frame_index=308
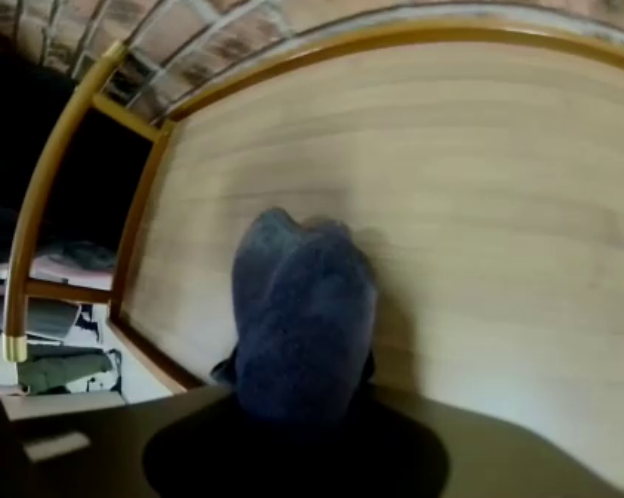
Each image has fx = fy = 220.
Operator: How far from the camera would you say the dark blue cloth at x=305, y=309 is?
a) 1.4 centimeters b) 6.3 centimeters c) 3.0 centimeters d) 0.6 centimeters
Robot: b
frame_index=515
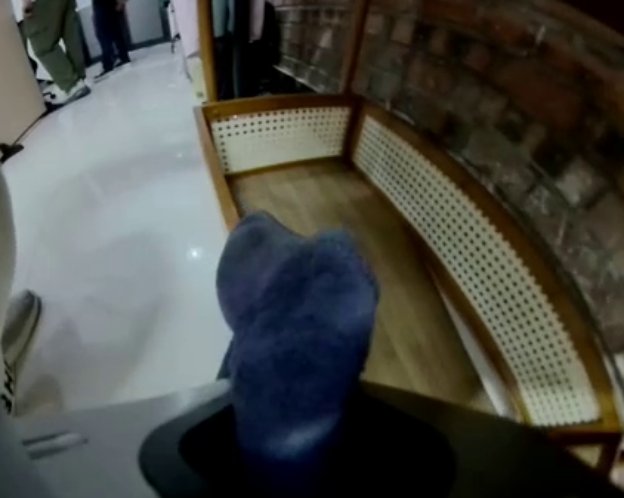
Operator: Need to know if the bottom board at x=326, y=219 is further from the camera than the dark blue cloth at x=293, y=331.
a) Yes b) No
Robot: a
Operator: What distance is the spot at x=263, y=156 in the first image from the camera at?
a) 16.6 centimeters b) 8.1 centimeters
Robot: a
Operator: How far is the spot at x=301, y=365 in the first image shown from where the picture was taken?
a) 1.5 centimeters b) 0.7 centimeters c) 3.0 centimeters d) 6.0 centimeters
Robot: d
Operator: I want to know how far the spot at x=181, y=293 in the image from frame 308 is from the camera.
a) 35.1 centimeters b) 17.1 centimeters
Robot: b
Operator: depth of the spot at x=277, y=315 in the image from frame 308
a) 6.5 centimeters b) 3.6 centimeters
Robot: a
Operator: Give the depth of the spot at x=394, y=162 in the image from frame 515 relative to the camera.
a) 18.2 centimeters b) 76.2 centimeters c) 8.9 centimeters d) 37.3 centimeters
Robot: d
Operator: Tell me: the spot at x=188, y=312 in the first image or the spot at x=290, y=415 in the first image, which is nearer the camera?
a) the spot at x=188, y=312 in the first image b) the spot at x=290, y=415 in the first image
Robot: b
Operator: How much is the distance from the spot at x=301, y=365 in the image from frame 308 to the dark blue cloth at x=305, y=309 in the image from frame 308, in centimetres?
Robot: 1.7 centimeters.
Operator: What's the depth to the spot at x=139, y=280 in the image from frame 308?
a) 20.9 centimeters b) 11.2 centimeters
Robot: a
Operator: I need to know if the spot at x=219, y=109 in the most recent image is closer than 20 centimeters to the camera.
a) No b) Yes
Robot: a
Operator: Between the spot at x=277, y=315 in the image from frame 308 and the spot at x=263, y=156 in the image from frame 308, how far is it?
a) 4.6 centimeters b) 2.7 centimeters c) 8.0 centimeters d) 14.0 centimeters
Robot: d
